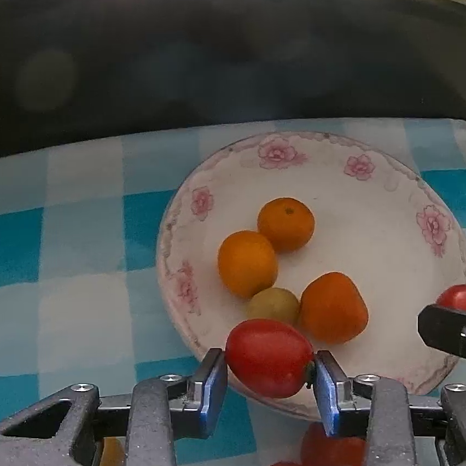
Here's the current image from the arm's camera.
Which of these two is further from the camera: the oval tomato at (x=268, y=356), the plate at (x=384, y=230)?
The plate
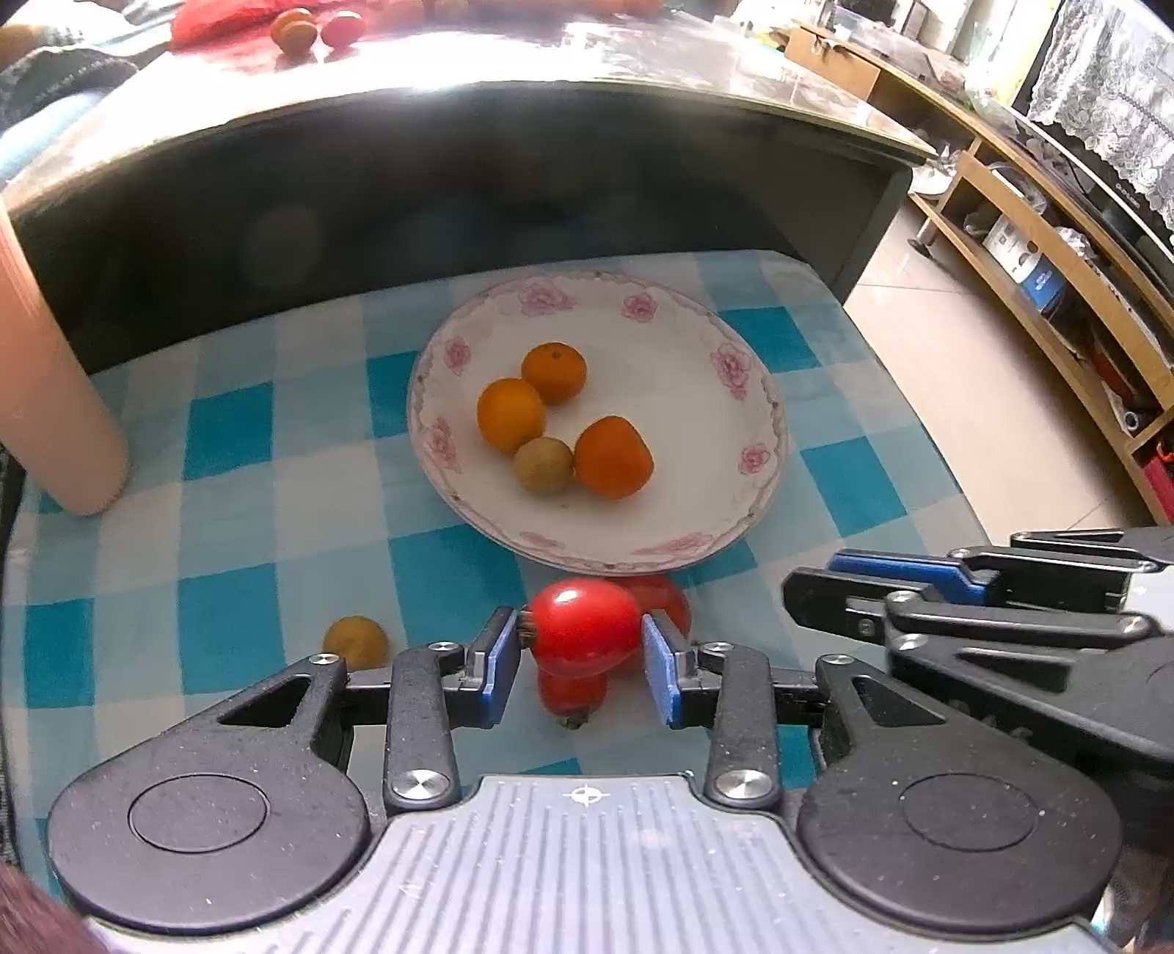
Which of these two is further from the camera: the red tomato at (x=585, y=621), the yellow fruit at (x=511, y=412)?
The yellow fruit
